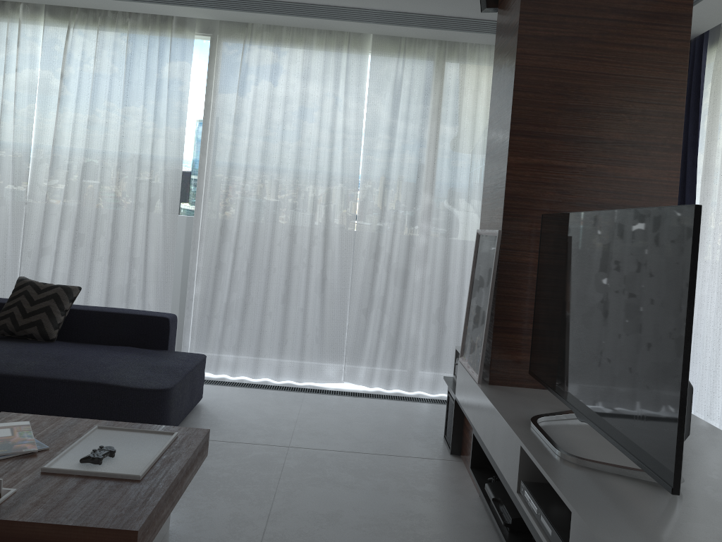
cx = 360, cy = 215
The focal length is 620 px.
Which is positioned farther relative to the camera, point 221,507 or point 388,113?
point 388,113

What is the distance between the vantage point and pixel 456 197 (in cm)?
454

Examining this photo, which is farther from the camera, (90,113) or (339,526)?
(90,113)

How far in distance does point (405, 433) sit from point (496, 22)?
2.60 meters

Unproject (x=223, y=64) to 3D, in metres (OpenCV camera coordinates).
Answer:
(-0.99, -1.09, 4.52)

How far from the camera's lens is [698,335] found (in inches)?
151

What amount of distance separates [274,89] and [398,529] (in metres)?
3.05

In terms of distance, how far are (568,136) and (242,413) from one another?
2.42 metres

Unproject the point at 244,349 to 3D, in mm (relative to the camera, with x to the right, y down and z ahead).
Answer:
(-840, 966, 4485)

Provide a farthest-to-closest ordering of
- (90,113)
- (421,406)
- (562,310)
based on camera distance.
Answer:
(90,113)
(421,406)
(562,310)

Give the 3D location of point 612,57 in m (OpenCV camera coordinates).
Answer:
(1.15, -0.72, 2.85)

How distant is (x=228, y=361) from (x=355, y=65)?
234 centimetres

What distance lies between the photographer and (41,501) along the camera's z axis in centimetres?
171

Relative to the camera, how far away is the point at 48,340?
3.67 m

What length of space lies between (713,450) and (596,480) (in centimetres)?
66

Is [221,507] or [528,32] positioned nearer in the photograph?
[221,507]

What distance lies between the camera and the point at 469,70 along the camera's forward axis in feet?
15.0

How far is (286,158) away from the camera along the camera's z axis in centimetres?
454

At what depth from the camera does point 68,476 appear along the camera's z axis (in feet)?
6.14

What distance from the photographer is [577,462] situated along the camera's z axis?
6.21 ft

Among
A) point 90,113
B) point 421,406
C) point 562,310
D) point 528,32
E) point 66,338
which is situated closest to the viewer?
point 562,310

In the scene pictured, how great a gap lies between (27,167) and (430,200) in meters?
2.94

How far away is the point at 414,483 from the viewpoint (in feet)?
9.51
